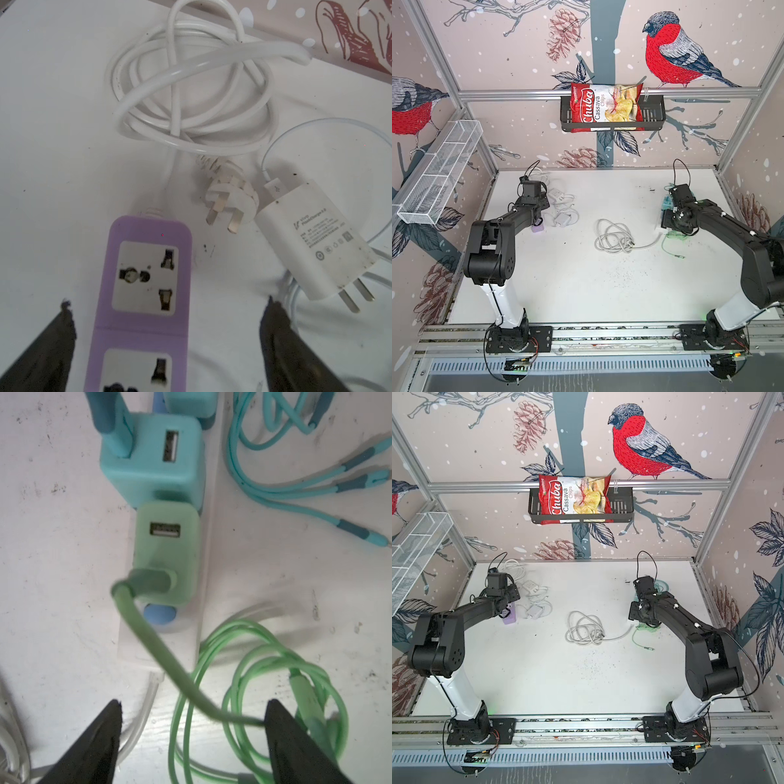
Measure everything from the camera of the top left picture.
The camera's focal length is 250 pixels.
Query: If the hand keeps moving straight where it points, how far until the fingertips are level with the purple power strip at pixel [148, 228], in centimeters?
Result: 5.9
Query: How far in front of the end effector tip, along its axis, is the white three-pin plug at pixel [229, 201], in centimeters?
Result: 8.2
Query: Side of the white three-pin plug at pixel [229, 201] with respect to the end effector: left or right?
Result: right
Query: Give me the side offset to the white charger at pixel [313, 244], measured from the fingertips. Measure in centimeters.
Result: 9.2 right
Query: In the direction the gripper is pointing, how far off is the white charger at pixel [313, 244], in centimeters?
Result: 5.8
